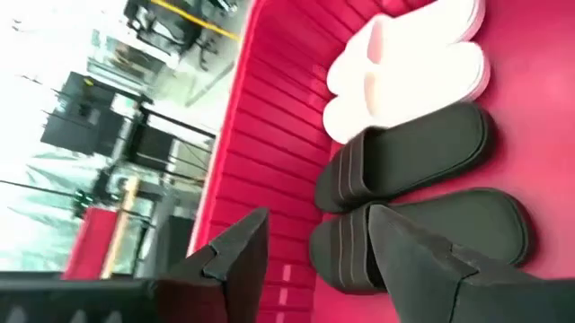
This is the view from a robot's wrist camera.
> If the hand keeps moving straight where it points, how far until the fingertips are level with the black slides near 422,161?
The black slides near 422,161 is 232 mm ahead.
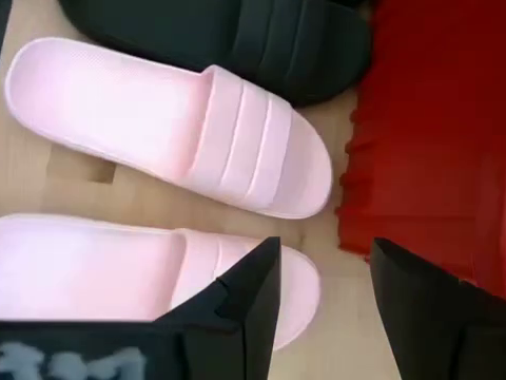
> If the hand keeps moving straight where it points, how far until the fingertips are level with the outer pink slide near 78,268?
The outer pink slide near 78,268 is 126 mm ahead.
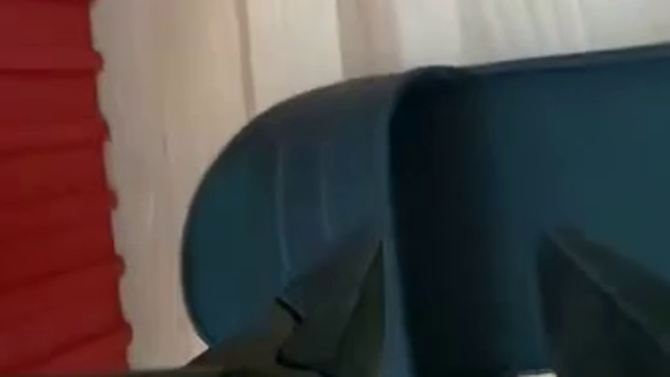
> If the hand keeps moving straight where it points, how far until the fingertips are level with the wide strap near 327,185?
The wide strap near 327,185 is 68 mm ahead.
